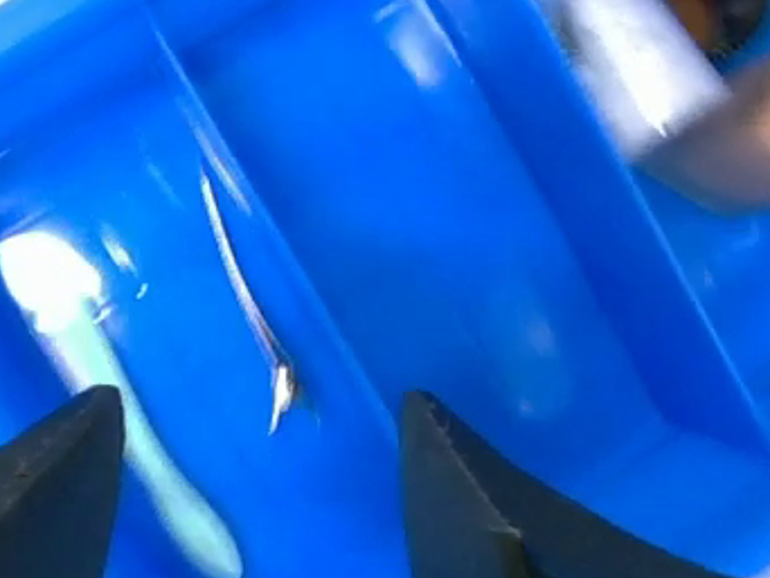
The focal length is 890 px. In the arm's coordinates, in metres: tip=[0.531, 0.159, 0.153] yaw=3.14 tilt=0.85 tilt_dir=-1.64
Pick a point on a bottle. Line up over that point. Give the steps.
Bottle: at (649, 82)
Going straight down, the gripper lands at: (245, 351)
Offset right in the picture ≈ 0.098 m
Offset up in the picture ≈ 0.070 m
Picture right, in the arm's axes = (cos(yaw), sin(yaw)) = (cos(3.14), sin(3.14)) = (-1.000, 0.002)
Picture up, in the arm's axes = (-sin(yaw), cos(yaw)) = (-0.002, -1.000)
Move = offset right × picture right + offset up × picture up = 0.098 × (-1.000, 0.002) + 0.070 × (-0.002, -1.000) = (-0.098, -0.070) m
Goal = tip + move = (0.531, 0.159) + (-0.098, -0.070) = (0.433, 0.089) m
Distance to move = √((-0.098)² + (-0.070)²) = 0.120 m
Lined up already (within 0.02 m)? 0.120 ≥ 0.02, so no
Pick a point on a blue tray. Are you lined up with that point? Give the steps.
Blue tray: at (314, 41)
Going straight down, the gripper lands at: (245, 351)
Offset right in the picture ≈ 0.020 m
Offset up in the picture ≈ 0.092 m
Picture right, in the arm's axes = (cos(yaw), sin(yaw)) = (cos(3.14), sin(3.14)) = (-1.000, 0.002)
Picture up, in the arm's axes = (-sin(yaw), cos(yaw)) = (-0.002, -1.000)
Move = offset right × picture right + offset up × picture up = 0.020 × (-1.000, 0.002) + 0.092 × (-0.002, -1.000) = (-0.020, -0.092) m
Goal = tip + move = (0.531, 0.159) + (-0.020, -0.092) = (0.511, 0.067) m
Distance to move = √((-0.020)² + (-0.092)²) = 0.094 m
Lined up (within 0.02 m)? 0.094 ≥ 0.02, so no
